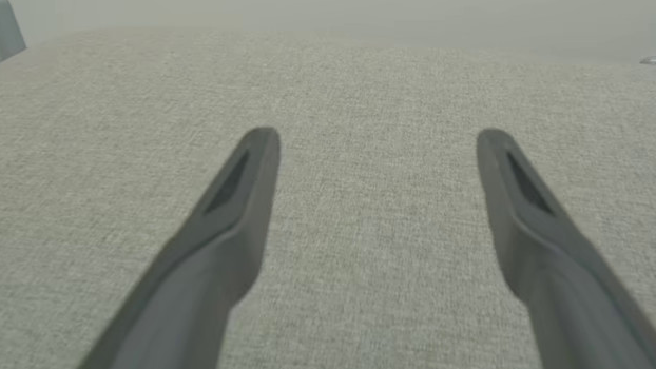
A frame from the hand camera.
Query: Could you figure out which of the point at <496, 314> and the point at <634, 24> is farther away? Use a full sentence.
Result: Seen from the camera, of the point at <496, 314> and the point at <634, 24> the further one is the point at <634, 24>.
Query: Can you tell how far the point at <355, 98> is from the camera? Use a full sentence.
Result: Along the camera's viewing axis, the point at <355, 98> is 0.316m out.
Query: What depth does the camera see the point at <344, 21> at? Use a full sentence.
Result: The estimated depth of the point at <344, 21> from the camera is 0.695m.
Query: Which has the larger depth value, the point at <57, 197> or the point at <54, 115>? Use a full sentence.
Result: Of the pair the point at <57, 197> and the point at <54, 115>, the one farther out is the point at <54, 115>.
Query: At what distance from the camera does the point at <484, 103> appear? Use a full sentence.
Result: The point at <484, 103> has a depth from the camera of 0.301m.
